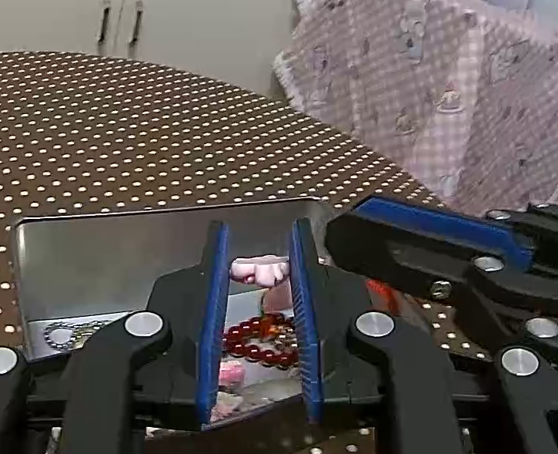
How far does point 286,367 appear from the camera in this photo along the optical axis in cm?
22.0

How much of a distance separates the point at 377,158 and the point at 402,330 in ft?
1.186

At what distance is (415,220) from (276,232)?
9.4cm

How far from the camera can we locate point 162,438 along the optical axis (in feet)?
0.372

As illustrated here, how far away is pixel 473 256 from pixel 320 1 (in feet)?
3.319

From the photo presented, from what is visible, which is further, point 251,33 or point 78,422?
point 251,33

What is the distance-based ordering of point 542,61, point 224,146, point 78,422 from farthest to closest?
point 542,61, point 224,146, point 78,422

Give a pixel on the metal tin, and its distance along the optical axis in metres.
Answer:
(132, 257), 0.193 metres

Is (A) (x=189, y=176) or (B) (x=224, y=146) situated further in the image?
(B) (x=224, y=146)

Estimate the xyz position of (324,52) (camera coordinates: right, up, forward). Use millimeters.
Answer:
(109, 402, 1050)

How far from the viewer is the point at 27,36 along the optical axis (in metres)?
0.786

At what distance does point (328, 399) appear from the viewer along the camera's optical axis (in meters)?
0.072

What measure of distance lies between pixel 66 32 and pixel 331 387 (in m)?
0.952

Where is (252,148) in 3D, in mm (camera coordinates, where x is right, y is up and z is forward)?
(-22, 63, 377)

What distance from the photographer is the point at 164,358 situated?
0.258 feet

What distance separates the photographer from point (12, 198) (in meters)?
0.248

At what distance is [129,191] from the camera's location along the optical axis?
0.292 metres

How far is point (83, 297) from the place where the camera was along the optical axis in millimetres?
196
